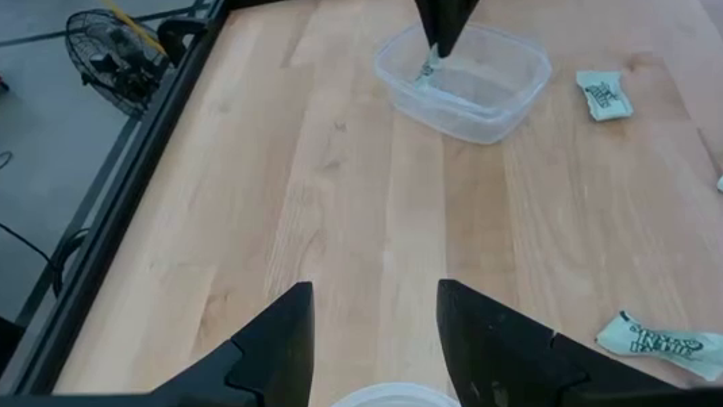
Q: For the fingertips to meet the green-and-white packet seen at (699, 350), what sideways, vertical and forward/back shift is required?
1: 0.188 meters to the left, 0.092 meters up, 0.100 meters forward
2: 0.188 meters to the left, 0.092 meters down, 0.100 meters forward
3: 0.188 meters to the right, 0.092 meters down, 0.100 meters forward
4: 0.188 meters to the right, 0.092 meters up, 0.100 meters forward
A: 3: 0.188 meters to the right, 0.092 meters down, 0.100 meters forward
